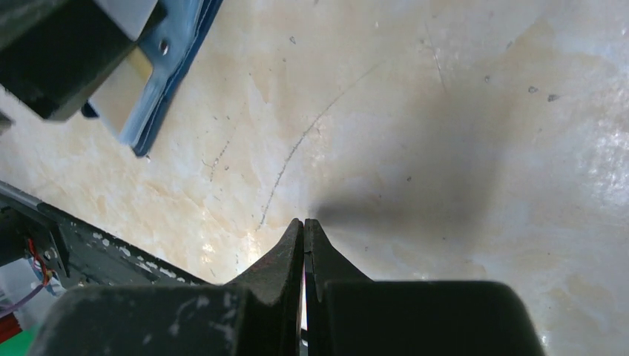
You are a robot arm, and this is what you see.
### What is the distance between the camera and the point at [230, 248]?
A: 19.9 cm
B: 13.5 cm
A

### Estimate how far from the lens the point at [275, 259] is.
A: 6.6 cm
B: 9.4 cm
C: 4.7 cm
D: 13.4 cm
B

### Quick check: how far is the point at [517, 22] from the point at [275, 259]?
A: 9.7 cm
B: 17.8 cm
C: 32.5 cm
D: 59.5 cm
A

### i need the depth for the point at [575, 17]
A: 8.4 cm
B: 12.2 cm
A

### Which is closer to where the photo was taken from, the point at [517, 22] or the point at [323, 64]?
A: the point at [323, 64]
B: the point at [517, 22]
B

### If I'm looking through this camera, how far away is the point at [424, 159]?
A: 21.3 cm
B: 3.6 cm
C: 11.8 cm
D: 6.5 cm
C

